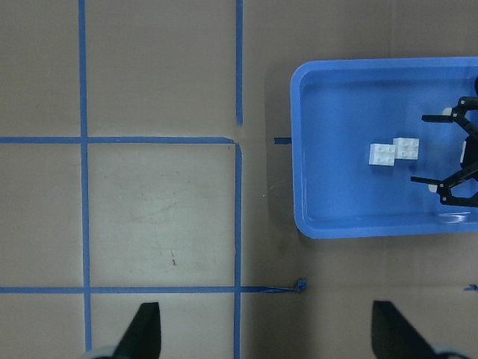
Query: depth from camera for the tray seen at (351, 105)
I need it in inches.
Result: 21.4 in
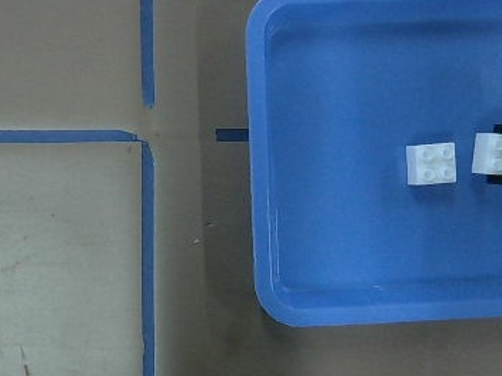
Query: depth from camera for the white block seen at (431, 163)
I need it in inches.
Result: 20.8 in
